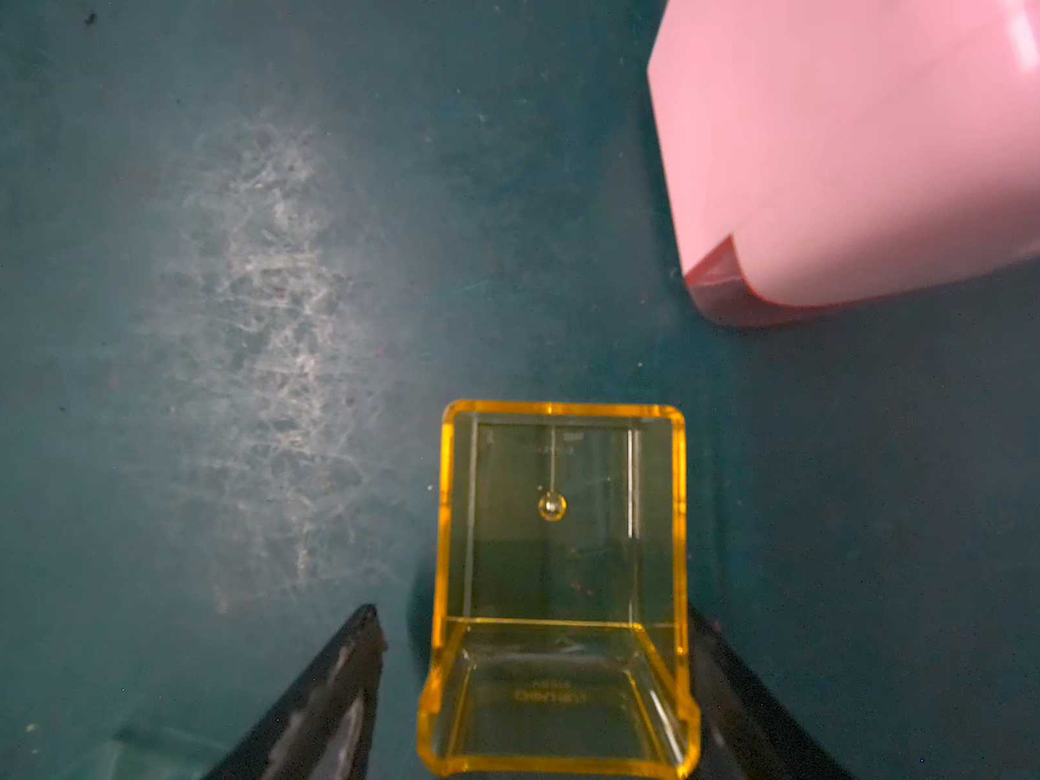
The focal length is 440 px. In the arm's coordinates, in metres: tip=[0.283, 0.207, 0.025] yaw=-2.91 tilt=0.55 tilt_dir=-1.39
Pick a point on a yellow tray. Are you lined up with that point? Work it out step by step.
Yellow tray: pixel (561, 526)
Where the gripper would land: (515, 609)
Error right in the image ≈ 0.012 m
Error up in the image ≈ 0.019 m
Image right, in the arm's axes = (cos(yaw), sin(yaw)) = (cos(-2.91), sin(-2.91)) = (-0.973, -0.230)
Image up, in the arm's axes = (-sin(yaw), cos(yaw)) = (0.230, -0.973)
Move = error right × image right + error up × image up = 0.012 × (-0.973, -0.230) + 0.019 × (0.230, -0.973) = (-0.007, -0.021) m
New position = tip + move = (0.283, 0.207) + (-0.007, -0.021) = (0.276, 0.186) m
Length of the move = √((-0.007)² + (-0.021)²) = 0.022 m
Lined up (within 0.02 m)? 0.022 ≥ 0.02, so no
